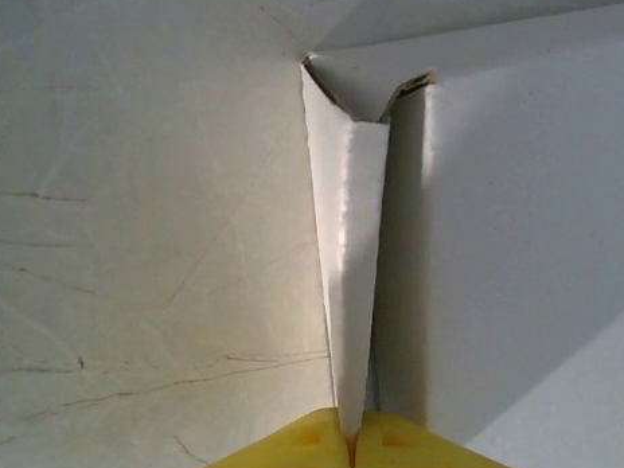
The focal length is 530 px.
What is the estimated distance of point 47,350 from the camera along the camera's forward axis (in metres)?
0.08

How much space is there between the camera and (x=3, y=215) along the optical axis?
0.07 meters

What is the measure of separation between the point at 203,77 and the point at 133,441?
2.40 inches

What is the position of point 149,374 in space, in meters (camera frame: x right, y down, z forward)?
(-0.026, 0.023, 0.087)

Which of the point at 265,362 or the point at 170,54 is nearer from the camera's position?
the point at 170,54

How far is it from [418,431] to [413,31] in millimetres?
65

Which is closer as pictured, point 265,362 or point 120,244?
point 120,244

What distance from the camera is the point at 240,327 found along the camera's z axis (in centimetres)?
9.3

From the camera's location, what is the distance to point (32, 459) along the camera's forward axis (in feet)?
0.27

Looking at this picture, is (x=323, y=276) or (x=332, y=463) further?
(x=323, y=276)

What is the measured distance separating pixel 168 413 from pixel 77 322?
0.98 inches

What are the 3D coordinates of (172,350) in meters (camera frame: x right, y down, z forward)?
(-0.023, 0.019, 0.087)

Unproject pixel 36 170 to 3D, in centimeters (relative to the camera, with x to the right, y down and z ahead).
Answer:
(-3.4, -0.8, 6.7)

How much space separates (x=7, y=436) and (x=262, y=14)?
7.0 centimetres

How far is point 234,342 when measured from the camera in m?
0.09

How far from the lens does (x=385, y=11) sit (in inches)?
3.28

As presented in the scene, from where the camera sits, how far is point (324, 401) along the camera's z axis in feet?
0.37

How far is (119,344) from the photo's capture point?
82mm

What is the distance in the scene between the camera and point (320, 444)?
0.253ft

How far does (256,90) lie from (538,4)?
0.06 metres

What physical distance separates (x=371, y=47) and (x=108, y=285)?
5.4 centimetres
